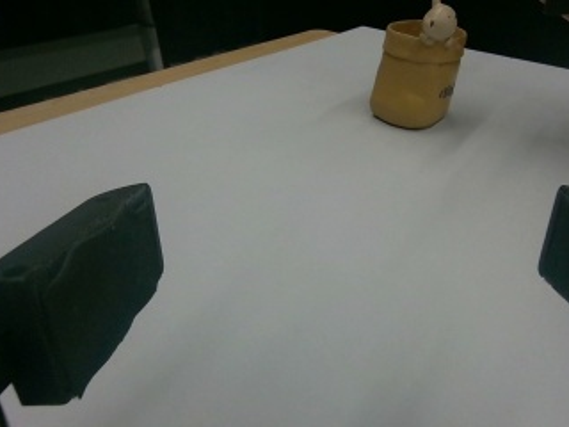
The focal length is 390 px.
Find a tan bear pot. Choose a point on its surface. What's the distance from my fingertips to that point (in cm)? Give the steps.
Where the fingertips would meet: at (358, 235), depth ≈ 11.2 cm
Tan bear pot: at (418, 66), depth ≈ 32.6 cm
Ahead = object depth - fingertip depth = 32.6 - 11.2 = 21.4 cm
Right of the fingertips ≈ 7.2 cm
Down from the fingertips ≈ -13.1 cm
Straight-line distance = √(ahead² + right² + down²) = √(21.4² + 7.2² + (-13.1)²) = 26.1 cm
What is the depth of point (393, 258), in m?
0.225
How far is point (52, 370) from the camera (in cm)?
5.8
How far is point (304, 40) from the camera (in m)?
0.662
